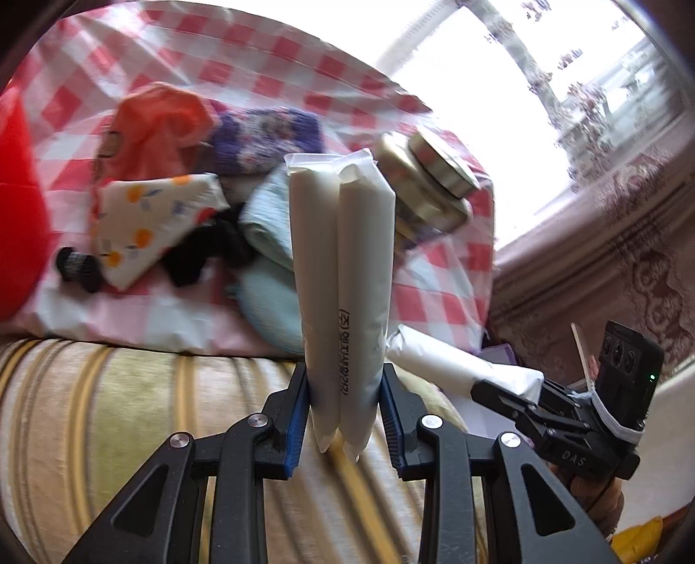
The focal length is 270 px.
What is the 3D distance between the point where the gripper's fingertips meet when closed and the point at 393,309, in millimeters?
230

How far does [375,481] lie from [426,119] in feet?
2.369

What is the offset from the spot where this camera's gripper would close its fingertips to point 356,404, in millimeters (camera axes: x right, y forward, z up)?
(5, -31, -7)

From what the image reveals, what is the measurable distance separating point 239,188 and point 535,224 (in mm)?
1266

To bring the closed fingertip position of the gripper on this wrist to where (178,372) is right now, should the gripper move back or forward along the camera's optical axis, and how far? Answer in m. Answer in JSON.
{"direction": "forward", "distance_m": 0.029}

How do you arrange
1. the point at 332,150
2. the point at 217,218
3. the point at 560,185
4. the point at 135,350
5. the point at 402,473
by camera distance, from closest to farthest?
the point at 402,473 < the point at 135,350 < the point at 217,218 < the point at 332,150 < the point at 560,185

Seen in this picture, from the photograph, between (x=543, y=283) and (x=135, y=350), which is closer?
(x=135, y=350)

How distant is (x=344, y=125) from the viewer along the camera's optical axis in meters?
0.487

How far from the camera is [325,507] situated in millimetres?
115

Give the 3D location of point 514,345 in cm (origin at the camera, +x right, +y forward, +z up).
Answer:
(124.8, 164.1, -34.6)

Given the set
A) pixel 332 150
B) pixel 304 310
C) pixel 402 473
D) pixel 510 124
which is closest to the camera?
pixel 402 473

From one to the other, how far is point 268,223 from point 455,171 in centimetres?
18.2

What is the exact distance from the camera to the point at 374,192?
6.8 cm

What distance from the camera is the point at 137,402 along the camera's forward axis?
11.6 centimetres

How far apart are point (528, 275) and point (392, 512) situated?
4.941 ft

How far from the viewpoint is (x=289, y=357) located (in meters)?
0.237

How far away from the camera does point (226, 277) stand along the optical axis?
8.76 inches

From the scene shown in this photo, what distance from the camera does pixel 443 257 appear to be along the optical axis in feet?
1.556

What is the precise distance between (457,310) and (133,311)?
1.517 ft

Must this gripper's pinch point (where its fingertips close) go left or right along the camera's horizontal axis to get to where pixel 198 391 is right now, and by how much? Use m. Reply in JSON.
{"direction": "left", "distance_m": 0.095}

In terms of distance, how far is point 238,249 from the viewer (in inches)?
8.31

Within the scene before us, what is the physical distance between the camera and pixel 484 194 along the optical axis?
44.1cm

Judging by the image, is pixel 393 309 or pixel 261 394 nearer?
pixel 261 394

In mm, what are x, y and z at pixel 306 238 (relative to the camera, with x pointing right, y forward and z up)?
(-11, 78, 18)

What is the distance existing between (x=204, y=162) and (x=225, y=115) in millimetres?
60

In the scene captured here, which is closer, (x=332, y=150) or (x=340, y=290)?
(x=340, y=290)

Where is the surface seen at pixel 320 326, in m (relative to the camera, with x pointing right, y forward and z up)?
(-0.008, 0.090, -0.010)
